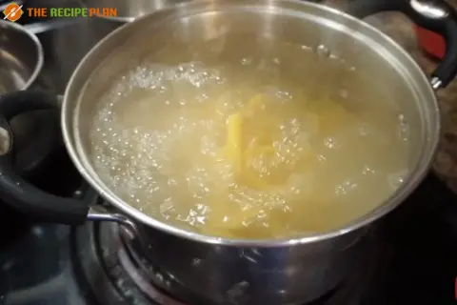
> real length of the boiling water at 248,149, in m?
0.205 metres
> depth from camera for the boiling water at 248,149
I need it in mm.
524 millimetres
